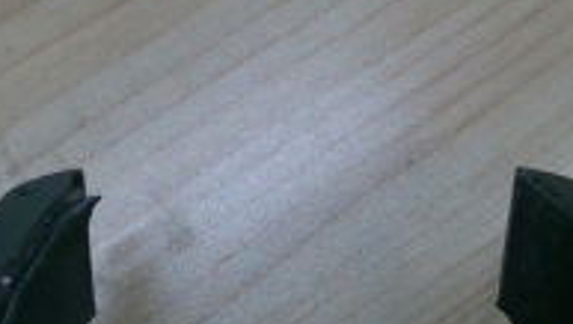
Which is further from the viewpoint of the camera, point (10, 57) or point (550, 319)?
point (10, 57)

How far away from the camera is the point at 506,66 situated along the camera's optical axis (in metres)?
0.139

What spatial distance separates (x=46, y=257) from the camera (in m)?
0.077

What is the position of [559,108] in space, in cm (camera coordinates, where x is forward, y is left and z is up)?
(13.7, -5.6, 1.1)

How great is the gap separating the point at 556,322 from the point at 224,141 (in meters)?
0.068

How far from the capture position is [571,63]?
0.460 ft

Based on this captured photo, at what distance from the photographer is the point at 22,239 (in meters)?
0.075

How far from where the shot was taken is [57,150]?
0.126m

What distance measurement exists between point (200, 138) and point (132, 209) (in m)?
0.020

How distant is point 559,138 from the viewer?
0.443 feet

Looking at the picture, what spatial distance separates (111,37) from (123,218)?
0.039 meters

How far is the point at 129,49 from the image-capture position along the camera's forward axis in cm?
13.4

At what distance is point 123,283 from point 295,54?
5.8cm

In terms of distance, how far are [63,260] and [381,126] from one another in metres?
0.072

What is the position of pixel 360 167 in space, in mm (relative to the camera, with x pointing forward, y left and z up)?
(130, -14, -1)

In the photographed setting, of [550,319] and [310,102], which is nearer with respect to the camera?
[550,319]

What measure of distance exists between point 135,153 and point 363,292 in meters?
0.052

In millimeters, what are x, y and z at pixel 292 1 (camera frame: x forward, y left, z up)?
(140, -1, 34)

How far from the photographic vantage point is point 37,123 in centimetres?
12.7

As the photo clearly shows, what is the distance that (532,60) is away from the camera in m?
0.140

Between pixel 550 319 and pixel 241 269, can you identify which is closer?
pixel 550 319
